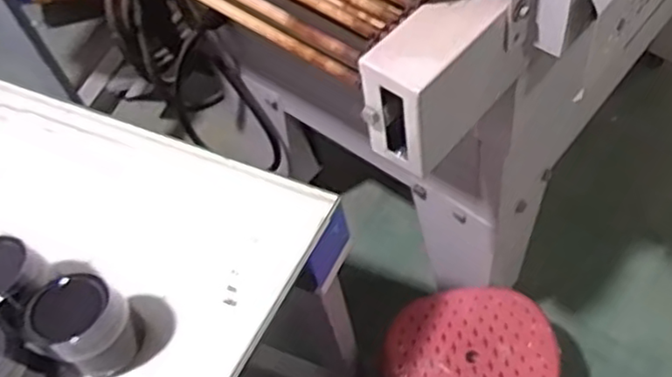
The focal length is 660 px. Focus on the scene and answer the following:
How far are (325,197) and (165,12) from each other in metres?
0.595

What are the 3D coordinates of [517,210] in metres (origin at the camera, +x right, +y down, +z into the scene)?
(0.257, 0.030, 0.906)

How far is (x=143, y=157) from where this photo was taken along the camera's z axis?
769 mm

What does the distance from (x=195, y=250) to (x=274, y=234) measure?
0.241 feet

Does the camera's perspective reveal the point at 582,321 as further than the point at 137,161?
Yes

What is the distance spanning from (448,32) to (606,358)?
839 mm

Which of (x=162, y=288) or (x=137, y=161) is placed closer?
(x=162, y=288)

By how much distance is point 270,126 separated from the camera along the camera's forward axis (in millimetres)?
1124

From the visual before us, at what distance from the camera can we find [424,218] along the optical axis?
991 millimetres

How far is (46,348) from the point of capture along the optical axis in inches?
22.48

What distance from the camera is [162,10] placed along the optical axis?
1160 millimetres

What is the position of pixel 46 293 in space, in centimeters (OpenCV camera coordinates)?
(-21.9, 8.6, 58.8)

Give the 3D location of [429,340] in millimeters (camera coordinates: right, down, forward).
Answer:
(137, 222, 949)

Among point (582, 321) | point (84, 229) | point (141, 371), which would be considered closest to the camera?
point (141, 371)

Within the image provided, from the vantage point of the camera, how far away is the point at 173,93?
3.780 feet

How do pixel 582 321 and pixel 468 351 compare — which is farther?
pixel 582 321

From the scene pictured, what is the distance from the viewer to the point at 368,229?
138.1 centimetres

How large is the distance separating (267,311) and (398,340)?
0.359 m

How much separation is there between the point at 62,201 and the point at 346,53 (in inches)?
13.08

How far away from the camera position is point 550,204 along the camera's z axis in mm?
1578

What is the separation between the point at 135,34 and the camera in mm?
1086

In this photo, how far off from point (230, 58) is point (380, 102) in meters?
0.599

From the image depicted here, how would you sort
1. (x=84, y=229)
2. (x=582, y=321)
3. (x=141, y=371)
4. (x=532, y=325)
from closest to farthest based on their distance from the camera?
(x=141, y=371), (x=84, y=229), (x=532, y=325), (x=582, y=321)
